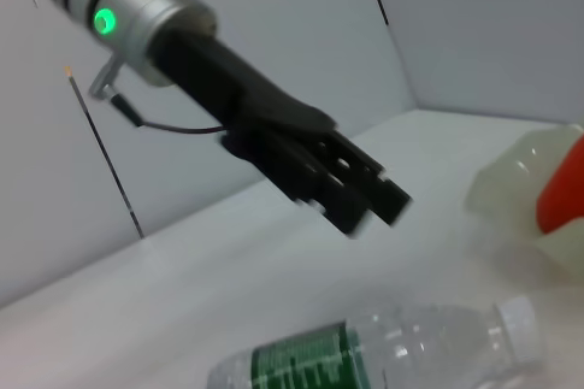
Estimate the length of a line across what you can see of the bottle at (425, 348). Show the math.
True size ≈ 17.1 cm
Endpoints: (220, 361), (540, 342)
Size in pixels = √((540 − 220)² + (361 − 342)²) = 321 px
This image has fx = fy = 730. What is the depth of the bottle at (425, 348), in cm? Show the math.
Distance from the camera = focal length × true size ÷ size in pixels = 730 × 17.1 ÷ 321 = 38.9 cm
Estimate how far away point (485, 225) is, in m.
0.583
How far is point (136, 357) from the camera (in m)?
0.584
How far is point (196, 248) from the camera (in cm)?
77.6
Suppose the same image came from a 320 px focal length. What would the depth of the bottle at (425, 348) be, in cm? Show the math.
Distance from the camera = focal length × true size ÷ size in pixels = 320 × 17.1 ÷ 321 = 17.0 cm
